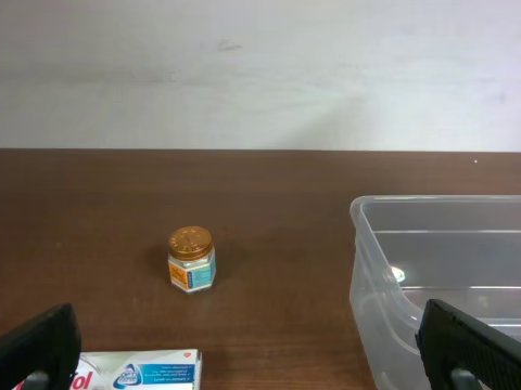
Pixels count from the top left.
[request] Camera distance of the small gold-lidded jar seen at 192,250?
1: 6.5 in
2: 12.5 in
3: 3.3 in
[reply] 2
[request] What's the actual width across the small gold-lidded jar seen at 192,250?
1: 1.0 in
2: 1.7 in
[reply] 2
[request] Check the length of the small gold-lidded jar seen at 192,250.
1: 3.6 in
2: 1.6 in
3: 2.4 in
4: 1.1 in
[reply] 3
